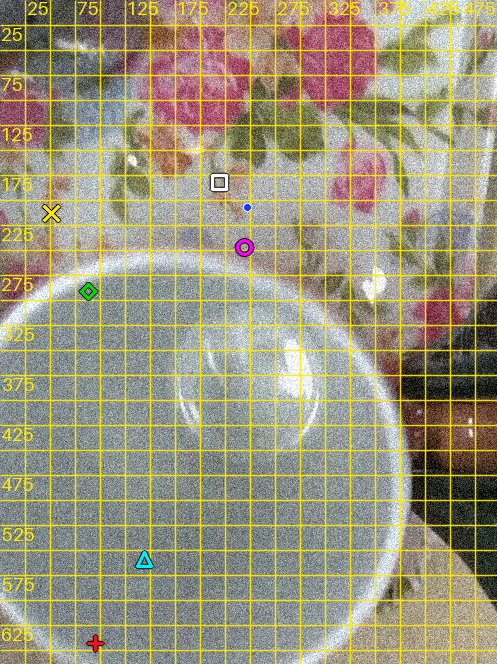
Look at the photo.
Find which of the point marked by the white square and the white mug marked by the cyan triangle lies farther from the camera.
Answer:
The point marked by the white square.
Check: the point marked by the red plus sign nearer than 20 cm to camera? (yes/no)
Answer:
yes
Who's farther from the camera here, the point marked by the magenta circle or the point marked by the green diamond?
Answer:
Probably the point marked by the magenta circle.
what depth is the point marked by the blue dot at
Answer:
I'd say 21.7 cm.
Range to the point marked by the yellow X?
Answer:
22.6 cm or so.
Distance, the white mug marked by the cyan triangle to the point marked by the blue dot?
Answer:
The distance is about 11.7 cm.
